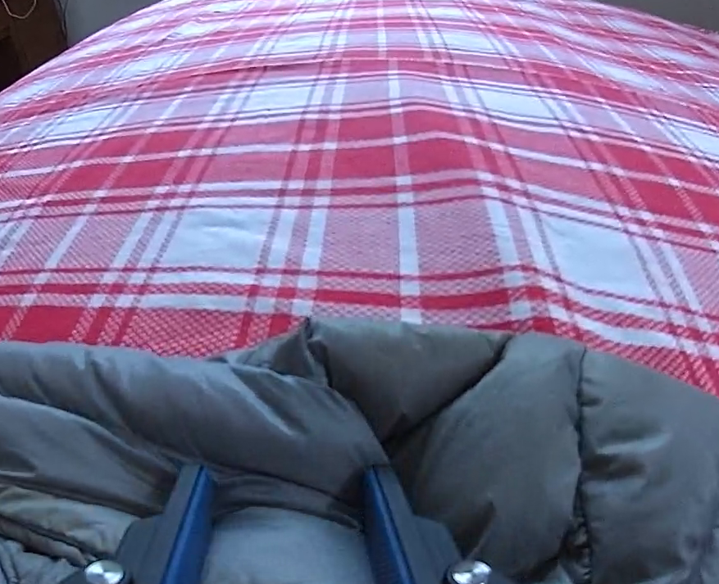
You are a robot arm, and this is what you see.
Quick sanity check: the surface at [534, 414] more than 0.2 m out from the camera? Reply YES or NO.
NO
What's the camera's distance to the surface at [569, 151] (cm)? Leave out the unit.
26.8
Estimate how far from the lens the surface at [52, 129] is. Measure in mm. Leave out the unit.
342
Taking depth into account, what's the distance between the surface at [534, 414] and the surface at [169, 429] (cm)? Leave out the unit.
9.0
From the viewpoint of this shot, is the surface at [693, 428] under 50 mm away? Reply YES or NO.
NO
